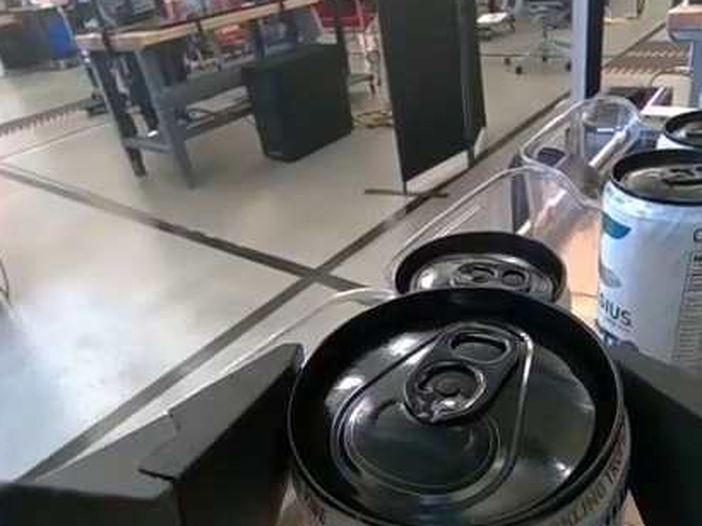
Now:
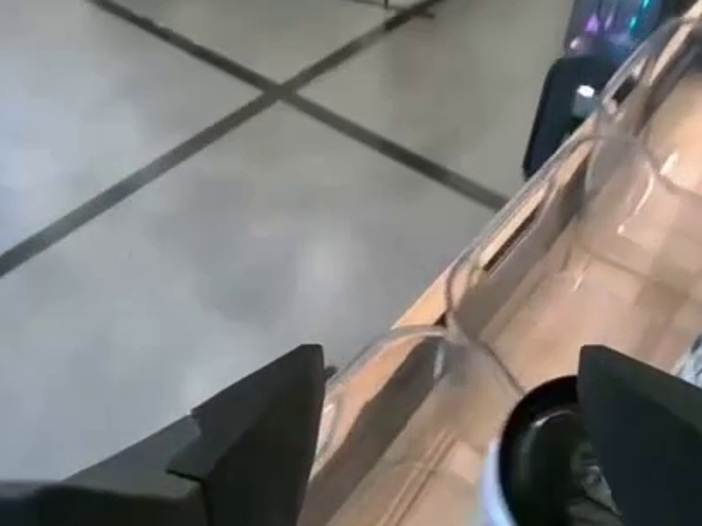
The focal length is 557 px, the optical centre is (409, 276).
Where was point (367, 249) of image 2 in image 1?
hidden
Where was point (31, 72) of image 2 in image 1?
[100, 289]
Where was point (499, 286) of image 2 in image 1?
hidden
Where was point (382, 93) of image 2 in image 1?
hidden
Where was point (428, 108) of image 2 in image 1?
hidden
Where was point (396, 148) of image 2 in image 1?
hidden
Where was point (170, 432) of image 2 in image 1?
on the gripper
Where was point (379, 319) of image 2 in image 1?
hidden
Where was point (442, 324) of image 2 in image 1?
hidden
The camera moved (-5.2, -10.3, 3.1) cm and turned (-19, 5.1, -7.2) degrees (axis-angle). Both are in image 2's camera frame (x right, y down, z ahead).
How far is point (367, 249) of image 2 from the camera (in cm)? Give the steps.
Match in image 1: hidden, so can't triangulate
Estimated depth: about 156.1 cm
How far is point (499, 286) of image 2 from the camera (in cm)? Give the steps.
Match in image 1: hidden, so can't triangulate
Estimated depth: about 36.5 cm
